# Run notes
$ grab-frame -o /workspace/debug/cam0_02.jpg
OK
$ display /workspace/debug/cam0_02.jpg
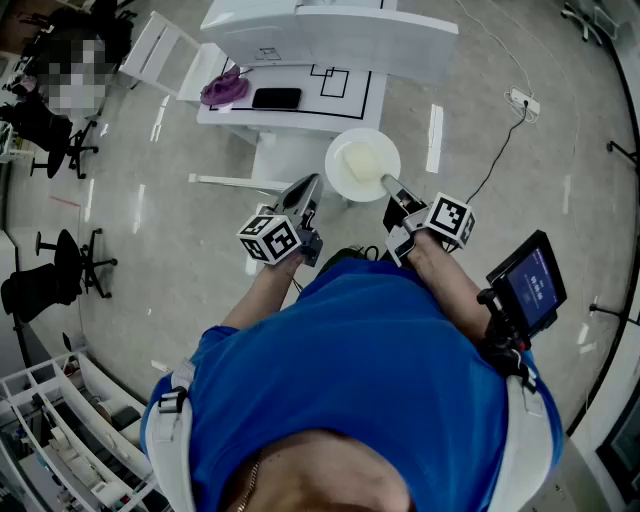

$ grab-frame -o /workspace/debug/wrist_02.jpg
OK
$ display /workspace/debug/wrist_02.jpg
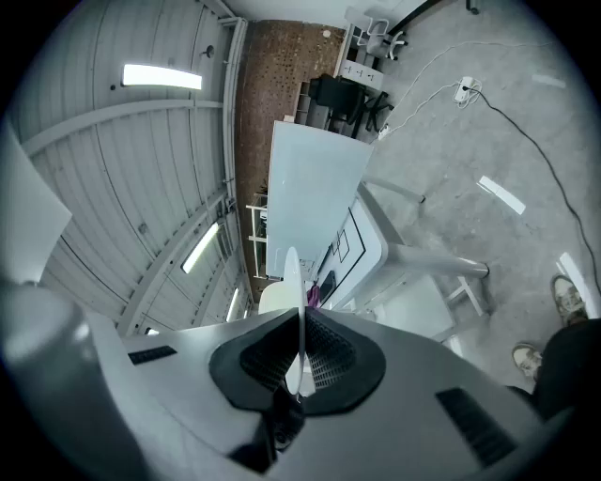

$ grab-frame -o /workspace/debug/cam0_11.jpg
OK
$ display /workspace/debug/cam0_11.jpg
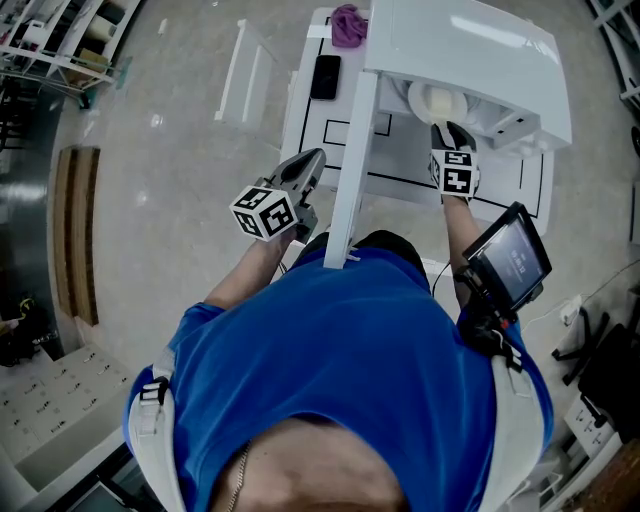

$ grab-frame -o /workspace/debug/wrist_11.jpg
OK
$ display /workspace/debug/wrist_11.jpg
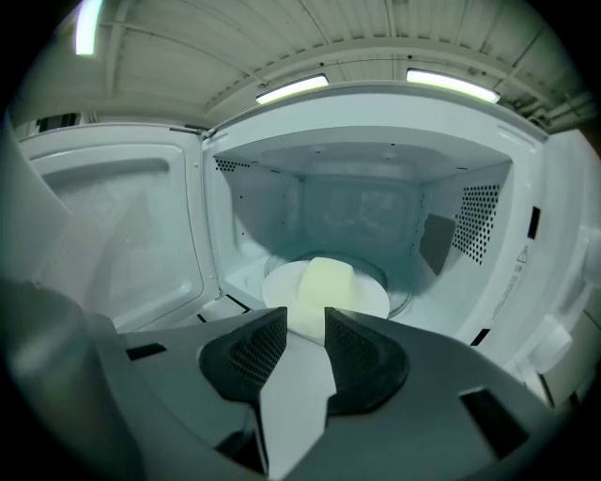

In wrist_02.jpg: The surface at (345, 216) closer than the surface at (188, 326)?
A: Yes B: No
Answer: A
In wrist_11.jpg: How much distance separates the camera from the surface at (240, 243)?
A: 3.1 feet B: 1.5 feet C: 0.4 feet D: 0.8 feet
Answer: D
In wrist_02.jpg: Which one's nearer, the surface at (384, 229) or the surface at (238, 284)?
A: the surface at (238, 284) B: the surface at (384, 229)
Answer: B
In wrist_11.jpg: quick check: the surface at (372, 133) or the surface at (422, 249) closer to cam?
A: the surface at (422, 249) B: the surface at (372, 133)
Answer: B
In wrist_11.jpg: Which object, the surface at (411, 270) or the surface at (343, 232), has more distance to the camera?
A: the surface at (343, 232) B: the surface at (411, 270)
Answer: A
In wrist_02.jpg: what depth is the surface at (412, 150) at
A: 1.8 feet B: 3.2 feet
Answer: B
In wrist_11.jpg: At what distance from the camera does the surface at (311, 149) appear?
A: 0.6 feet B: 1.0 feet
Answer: A
